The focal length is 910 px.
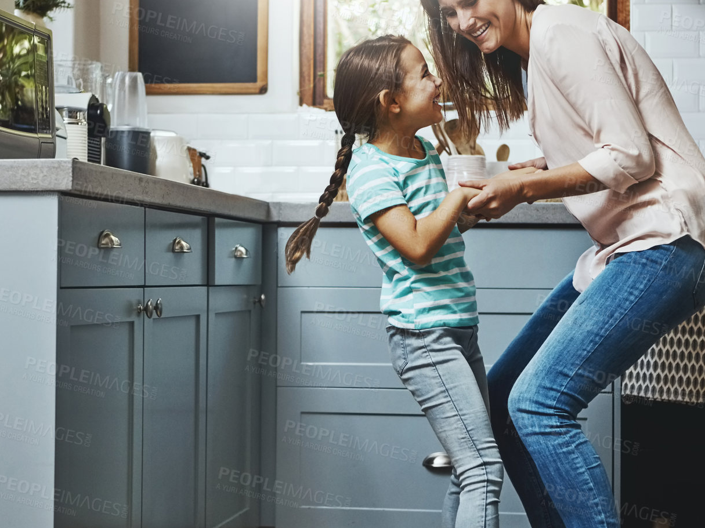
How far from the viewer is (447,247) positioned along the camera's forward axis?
1.59 m

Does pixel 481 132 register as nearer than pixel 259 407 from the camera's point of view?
No

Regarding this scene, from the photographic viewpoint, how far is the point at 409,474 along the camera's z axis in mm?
2286

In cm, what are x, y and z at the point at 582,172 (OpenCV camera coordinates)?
(35, -14, 140)

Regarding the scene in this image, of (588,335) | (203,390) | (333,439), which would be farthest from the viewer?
(333,439)

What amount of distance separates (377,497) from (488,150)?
1195 millimetres

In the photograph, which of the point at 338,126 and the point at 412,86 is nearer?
the point at 412,86

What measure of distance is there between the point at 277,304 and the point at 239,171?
804 mm

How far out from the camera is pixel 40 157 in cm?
167

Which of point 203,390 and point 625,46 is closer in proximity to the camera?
point 625,46

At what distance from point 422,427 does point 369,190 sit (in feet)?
3.01

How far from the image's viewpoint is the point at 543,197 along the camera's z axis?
1441 millimetres

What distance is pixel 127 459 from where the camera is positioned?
155 cm

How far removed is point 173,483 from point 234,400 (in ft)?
1.34

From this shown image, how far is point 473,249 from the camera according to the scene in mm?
2267

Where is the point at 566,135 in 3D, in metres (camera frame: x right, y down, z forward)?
(0.35, -0.21, 1.50)

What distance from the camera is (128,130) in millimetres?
2150

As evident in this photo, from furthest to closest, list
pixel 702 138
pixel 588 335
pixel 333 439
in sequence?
pixel 702 138, pixel 333 439, pixel 588 335

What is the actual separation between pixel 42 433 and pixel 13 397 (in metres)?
0.07

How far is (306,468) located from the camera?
2298mm

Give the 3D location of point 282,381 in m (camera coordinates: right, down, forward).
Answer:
(-0.18, 0.30, 2.33)

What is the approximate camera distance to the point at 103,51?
302 centimetres

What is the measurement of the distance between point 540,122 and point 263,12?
5.55ft
